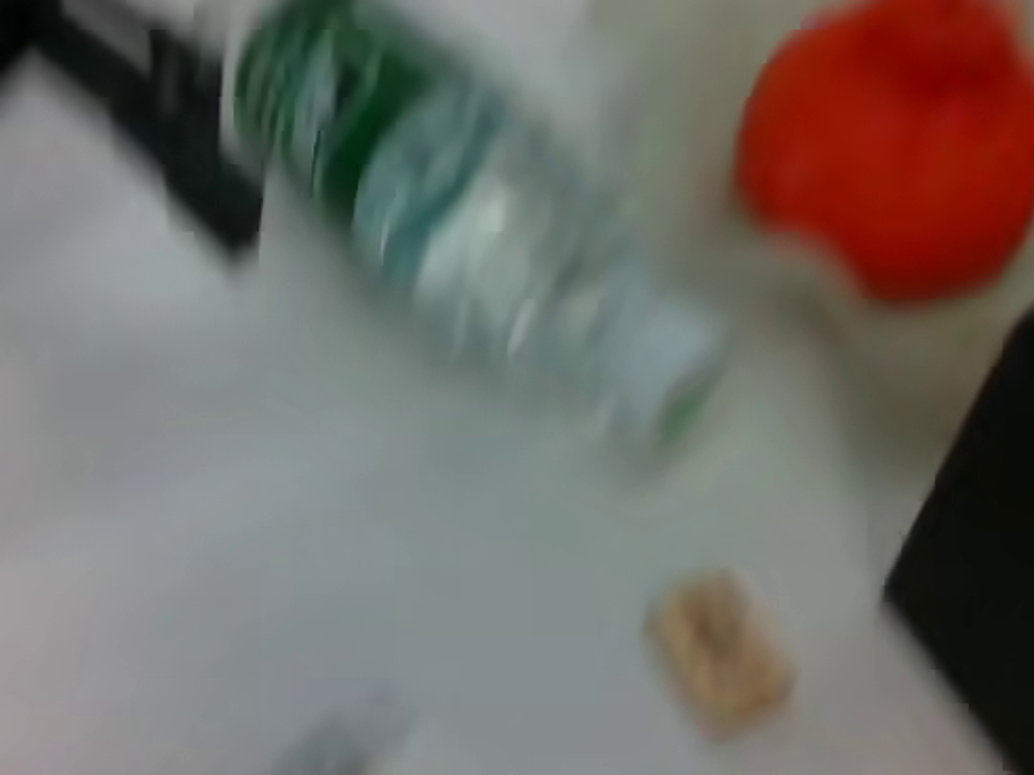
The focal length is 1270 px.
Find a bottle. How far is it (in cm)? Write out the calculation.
Location: (449, 188)
Opposite edges: (254, 10), (694, 419)
Size in pixels = sqrt((694 - 254)**2 + (419 - 10)**2) = 601 px
Real size ~ 16.4 cm
Distance = focal length * real size / size in pixels = 1270 * 16.4 / 601 = 34.7 cm
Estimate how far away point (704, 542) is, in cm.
33.0
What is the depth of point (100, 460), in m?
0.341
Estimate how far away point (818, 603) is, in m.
0.321
